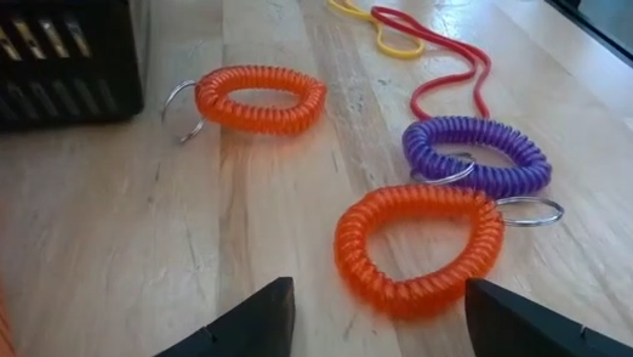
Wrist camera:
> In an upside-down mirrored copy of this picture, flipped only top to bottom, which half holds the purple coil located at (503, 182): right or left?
Right
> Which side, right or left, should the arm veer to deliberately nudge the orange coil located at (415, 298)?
Right
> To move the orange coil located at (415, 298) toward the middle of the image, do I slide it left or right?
Left
